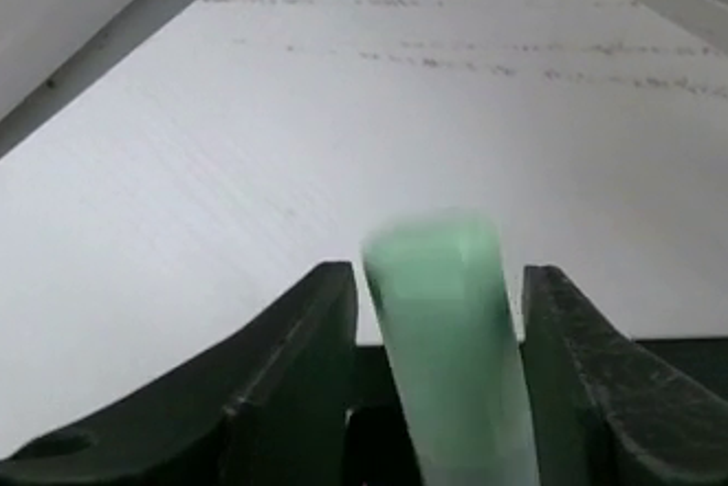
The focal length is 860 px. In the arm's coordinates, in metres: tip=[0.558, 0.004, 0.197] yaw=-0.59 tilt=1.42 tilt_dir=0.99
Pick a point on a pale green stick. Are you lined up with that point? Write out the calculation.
Pale green stick: at (467, 460)
Spot straight below the gripper: (436, 279)
Gap right in the picture ≈ 0.003 m
Gap up in the picture ≈ -0.027 m
Picture right, in the arm's axes = (cos(yaw), sin(yaw)) = (cos(-0.59), sin(-0.59)) = (0.831, -0.556)
Picture up, in the arm's axes = (-sin(yaw), cos(yaw)) = (0.556, 0.831)
Move = gap right × picture right + gap up × picture up = 0.003 × (0.831, -0.556) + (-0.027) × (0.556, 0.831) = (-0.013, -0.024) m
New position = tip + move = (0.558, 0.004) + (-0.013, -0.024) = (0.545, -0.020) m
Distance to move = √((-0.013)² + (-0.024)²) = 0.027 m
Lined up (within 0.02 m)? 0.027 ≥ 0.02, so no
